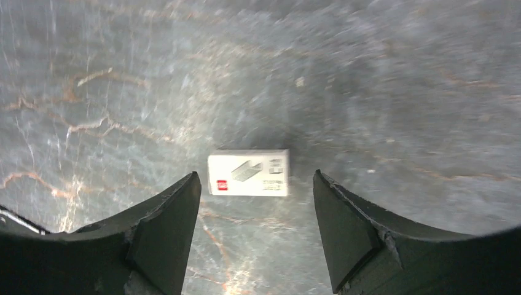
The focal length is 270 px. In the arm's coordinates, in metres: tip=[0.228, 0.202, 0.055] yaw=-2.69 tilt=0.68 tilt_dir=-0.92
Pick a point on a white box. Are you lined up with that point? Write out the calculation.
White box: at (248, 172)
Where the gripper would land if lowered vertically: (264, 162)
Gap right in the image: about -0.011 m
Gap up in the image: about -0.007 m
Image right, in the arm's axes = (cos(yaw), sin(yaw)) = (cos(-2.69), sin(-2.69)) = (-0.900, -0.436)
Image up, in the arm's axes = (-sin(yaw), cos(yaw)) = (0.436, -0.900)
Move = gap right * image right + gap up * image up = -0.011 * (-0.900, -0.436) + (-0.007) * (0.436, -0.900) = (0.007, 0.011) m
Target = tip + move = (0.228, 0.202) + (0.007, 0.011) = (0.235, 0.213) m
Distance to move = sqrt(0.007^2 + 0.011^2) = 0.013 m
Lined up (within 0.02 m)? 0.013 < 0.02, so yes
